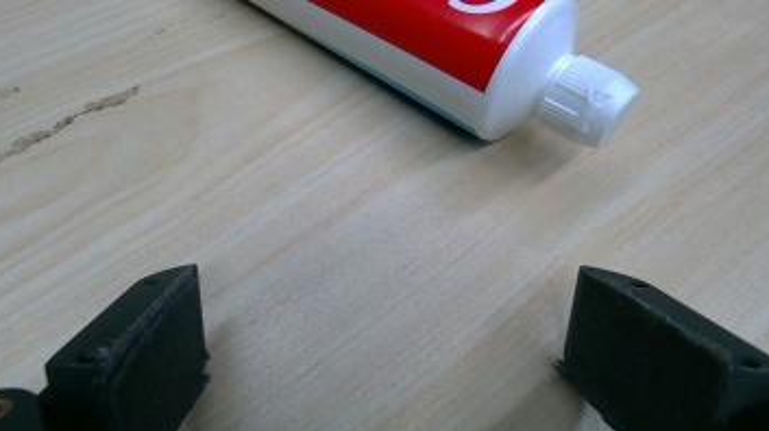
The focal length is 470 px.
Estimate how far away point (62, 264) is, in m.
0.116
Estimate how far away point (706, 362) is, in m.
0.062
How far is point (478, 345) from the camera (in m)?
0.107
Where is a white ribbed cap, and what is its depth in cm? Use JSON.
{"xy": [587, 99], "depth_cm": 10.7}
